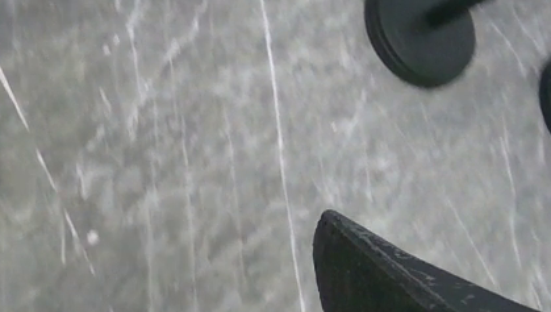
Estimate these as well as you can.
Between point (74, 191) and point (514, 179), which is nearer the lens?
point (74, 191)
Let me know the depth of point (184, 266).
0.354 meters
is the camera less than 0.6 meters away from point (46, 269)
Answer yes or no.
yes
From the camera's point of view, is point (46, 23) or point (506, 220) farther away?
point (506, 220)
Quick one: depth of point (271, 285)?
0.384 meters
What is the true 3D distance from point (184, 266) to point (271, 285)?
0.063 meters
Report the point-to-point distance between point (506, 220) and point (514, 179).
0.040 meters
